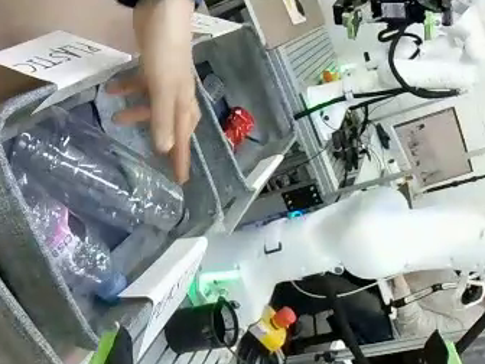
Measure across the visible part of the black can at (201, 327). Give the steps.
True size ≈ 7.1 cm
Opposite edges: (198, 306), (204, 348)
Size in pixels = √((204 − 198)² + (348 − 306)²) = 42 px
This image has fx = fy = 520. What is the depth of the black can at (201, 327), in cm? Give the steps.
Depth = focal length × true size ÷ size in pixels = 520 × 7.1 ÷ 42 = 87.9 cm
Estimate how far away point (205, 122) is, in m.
0.696
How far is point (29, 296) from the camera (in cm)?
40.0
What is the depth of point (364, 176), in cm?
224.0
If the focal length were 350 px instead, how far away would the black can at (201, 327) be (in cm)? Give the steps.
Depth = focal length × true size ÷ size in pixels = 350 × 7.1 ÷ 42 = 59.2 cm
